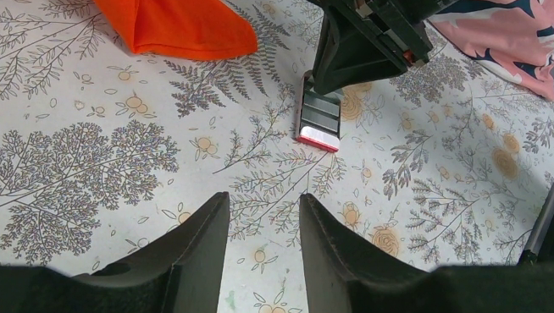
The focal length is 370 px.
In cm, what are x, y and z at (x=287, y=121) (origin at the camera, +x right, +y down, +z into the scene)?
(0.9, -3.1, 32.1)

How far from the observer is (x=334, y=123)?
13.00 inches

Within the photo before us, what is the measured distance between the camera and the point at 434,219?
13.53 inches

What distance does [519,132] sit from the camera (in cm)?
47.0

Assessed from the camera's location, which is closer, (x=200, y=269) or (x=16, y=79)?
(x=200, y=269)

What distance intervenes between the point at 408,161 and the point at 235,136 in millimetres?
179

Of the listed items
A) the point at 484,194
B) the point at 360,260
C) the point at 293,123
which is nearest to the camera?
the point at 360,260

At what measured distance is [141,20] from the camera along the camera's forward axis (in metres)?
0.28

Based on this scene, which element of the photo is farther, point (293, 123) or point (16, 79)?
point (293, 123)

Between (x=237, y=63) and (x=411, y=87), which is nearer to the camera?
(x=237, y=63)

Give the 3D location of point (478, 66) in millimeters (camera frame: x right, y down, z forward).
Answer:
(274, -123, 497)

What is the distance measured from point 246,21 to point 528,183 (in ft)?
1.22

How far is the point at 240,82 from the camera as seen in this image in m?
0.32

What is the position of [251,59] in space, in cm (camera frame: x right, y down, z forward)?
(-2.4, -8.9, 33.4)

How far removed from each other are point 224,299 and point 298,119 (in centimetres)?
16.0

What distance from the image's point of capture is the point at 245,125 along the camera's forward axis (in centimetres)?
30.1

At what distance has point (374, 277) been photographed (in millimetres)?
68

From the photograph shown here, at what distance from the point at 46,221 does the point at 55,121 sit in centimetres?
6.8

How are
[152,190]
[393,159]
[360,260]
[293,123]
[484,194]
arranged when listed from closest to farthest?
1. [360,260]
2. [152,190]
3. [293,123]
4. [393,159]
5. [484,194]

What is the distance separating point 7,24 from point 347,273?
0.985 feet

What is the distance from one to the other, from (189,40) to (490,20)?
38.6cm

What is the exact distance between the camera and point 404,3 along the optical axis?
0.23m

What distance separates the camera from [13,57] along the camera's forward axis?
9.66 inches
